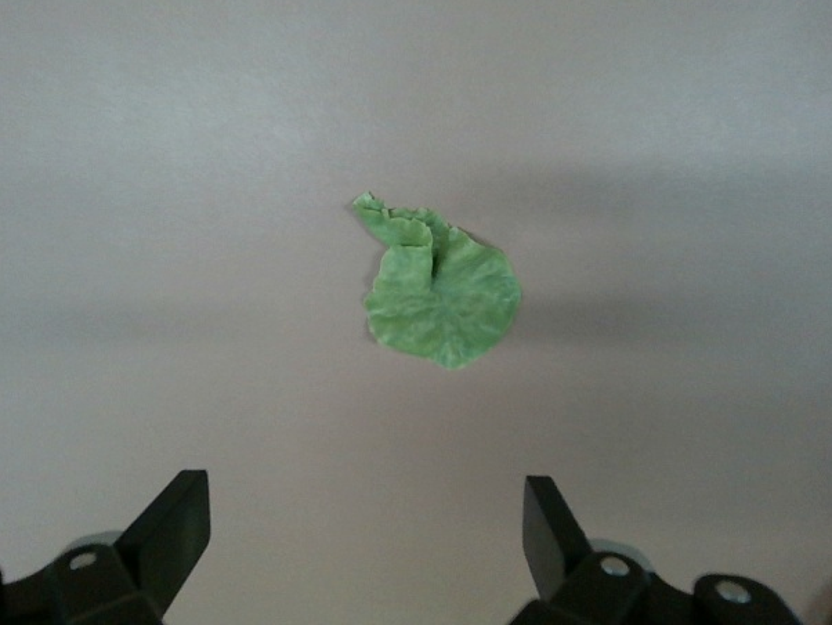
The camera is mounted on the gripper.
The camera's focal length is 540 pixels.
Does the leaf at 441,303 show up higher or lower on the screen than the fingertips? The leaf at 441,303 is higher in the image.
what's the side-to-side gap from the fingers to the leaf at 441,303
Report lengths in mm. Should be 41 mm to the right.
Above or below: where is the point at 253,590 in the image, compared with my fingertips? In the image, the point at 253,590 is below the fingertips.
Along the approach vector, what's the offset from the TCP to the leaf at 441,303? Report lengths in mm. That'd be 248 mm.
